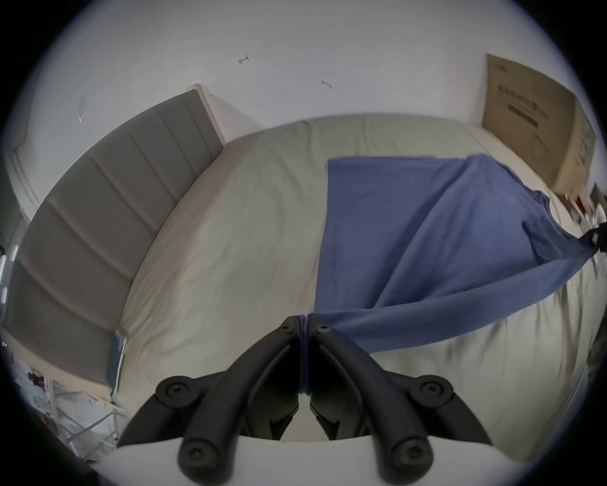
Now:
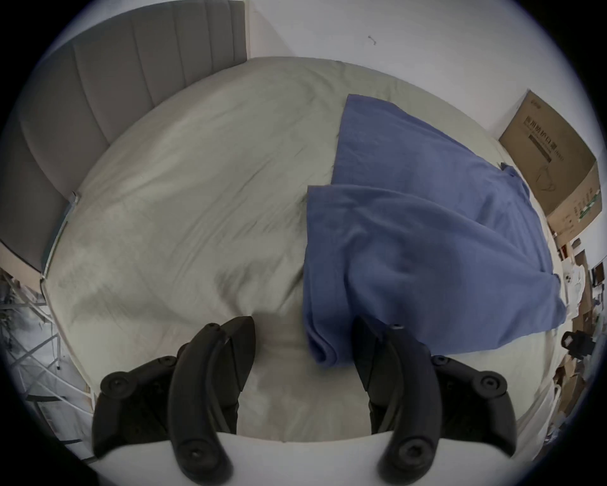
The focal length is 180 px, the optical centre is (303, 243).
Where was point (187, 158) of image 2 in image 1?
[206, 326]
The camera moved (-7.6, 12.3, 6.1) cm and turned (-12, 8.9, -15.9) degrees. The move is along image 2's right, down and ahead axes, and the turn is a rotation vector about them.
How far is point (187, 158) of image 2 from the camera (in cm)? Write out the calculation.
Same point in image 1: (206, 326)
Lens distortion: too large to triangulate
Estimated depth ~ 15.8 cm
